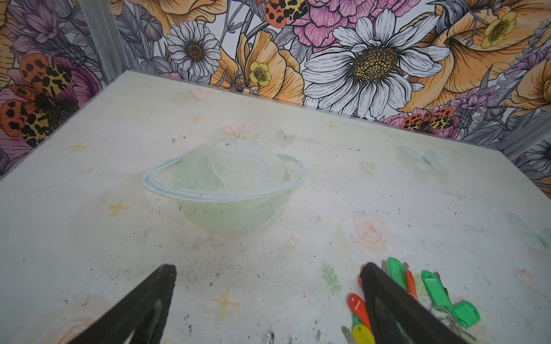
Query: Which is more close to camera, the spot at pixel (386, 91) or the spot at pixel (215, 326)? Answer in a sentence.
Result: The spot at pixel (215, 326) is closer.
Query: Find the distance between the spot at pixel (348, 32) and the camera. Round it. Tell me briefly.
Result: 44 centimeters or so.
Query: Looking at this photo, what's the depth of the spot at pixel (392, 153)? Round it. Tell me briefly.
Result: Roughly 48 centimeters.
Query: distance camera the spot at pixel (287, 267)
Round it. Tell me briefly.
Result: 26 centimeters or so.
